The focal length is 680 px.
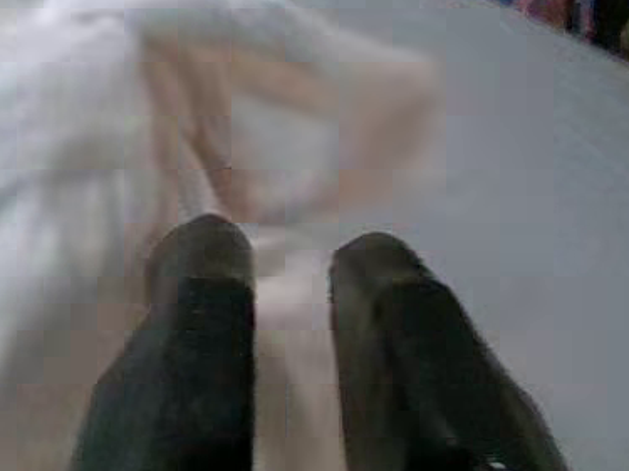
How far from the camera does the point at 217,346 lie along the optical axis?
70 mm

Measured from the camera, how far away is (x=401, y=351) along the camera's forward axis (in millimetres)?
73

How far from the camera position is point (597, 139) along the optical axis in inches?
18.70

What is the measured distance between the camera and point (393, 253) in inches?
3.70

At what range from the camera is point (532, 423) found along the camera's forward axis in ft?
0.247
